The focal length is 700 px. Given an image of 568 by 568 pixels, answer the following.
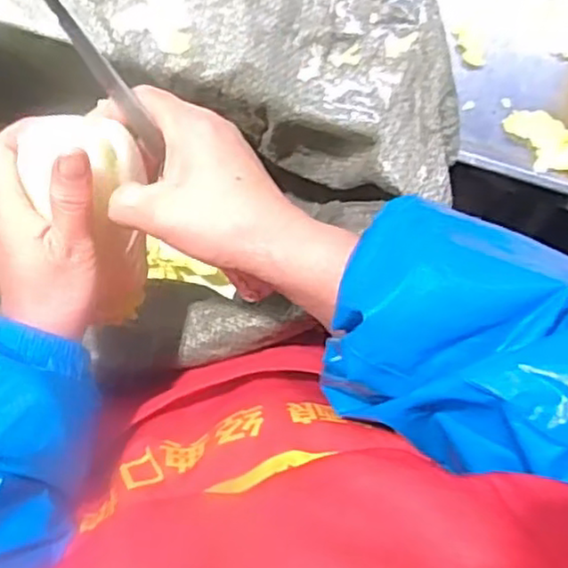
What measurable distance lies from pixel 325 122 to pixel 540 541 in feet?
1.073

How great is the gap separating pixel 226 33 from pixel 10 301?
0.761 ft

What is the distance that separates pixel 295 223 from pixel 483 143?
0.212 m

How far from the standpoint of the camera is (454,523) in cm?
23.0

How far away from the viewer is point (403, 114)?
0.482 meters

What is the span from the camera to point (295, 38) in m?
0.483

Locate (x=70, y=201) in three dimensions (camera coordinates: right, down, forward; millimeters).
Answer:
(-112, -42, 353)

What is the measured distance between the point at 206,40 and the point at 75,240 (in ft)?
0.610

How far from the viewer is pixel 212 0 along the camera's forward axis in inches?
18.70

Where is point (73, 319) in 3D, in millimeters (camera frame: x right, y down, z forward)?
(-118, 20, 374)

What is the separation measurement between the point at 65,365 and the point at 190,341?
137mm

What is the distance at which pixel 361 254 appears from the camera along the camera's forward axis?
1.087 ft

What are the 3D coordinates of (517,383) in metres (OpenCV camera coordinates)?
(0.091, 0.041, 0.292)

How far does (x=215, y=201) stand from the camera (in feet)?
1.141

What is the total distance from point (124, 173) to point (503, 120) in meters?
0.270

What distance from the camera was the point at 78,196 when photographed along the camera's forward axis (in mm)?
354

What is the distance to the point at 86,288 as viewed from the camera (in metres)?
0.373

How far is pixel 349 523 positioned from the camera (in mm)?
225
